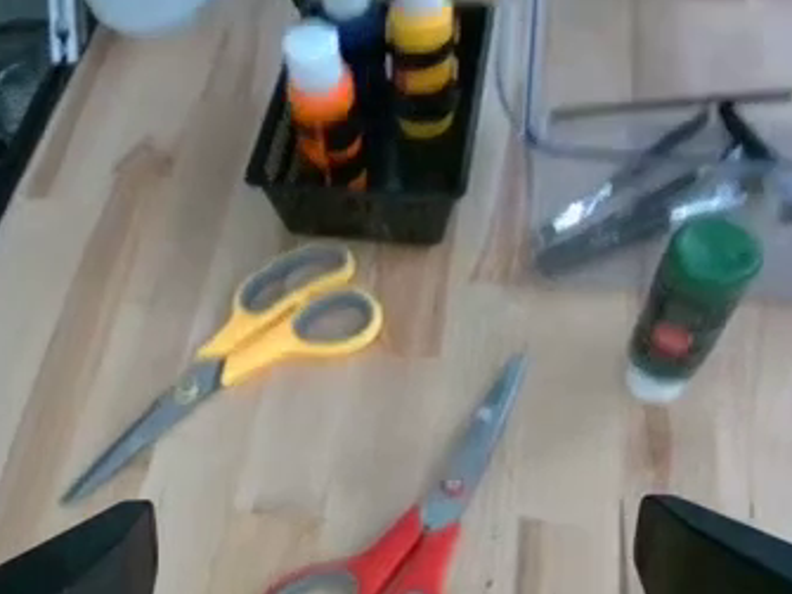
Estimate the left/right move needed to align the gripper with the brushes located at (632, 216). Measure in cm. 14.1 centimetres to the right.
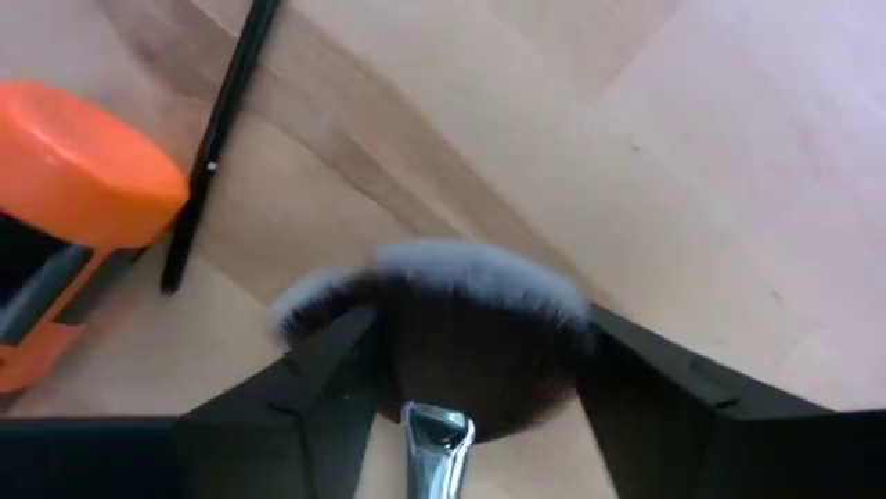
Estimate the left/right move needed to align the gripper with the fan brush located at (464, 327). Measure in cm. 0.6 centimetres to the left.
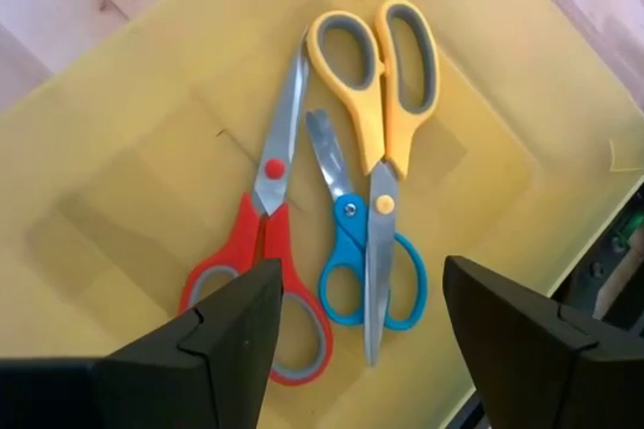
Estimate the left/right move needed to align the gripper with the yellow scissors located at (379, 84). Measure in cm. 1.4 centimetres to the right.
